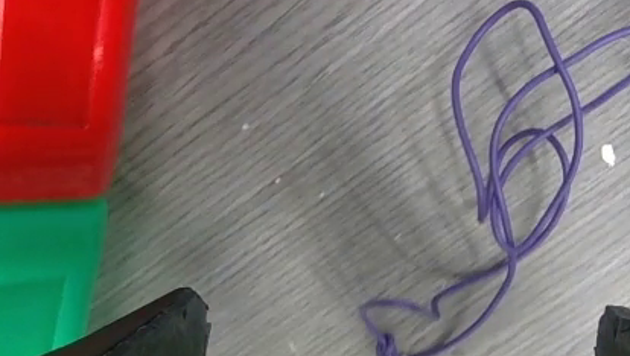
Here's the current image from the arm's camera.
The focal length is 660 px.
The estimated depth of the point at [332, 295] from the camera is 182 mm.
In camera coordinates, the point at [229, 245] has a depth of 180 mm.
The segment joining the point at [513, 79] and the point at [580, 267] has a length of 57 mm.
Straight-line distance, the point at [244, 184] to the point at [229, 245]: 17 mm.
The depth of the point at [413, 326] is 183 mm.
